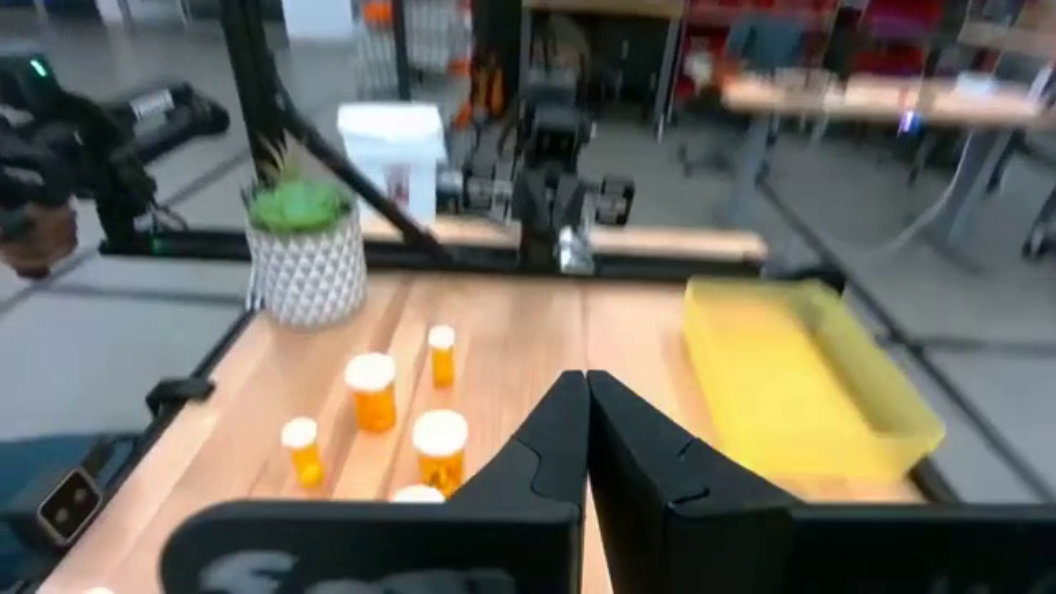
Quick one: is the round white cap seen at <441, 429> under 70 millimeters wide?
Yes.
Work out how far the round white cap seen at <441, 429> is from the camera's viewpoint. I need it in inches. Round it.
Its depth is about 18 inches.
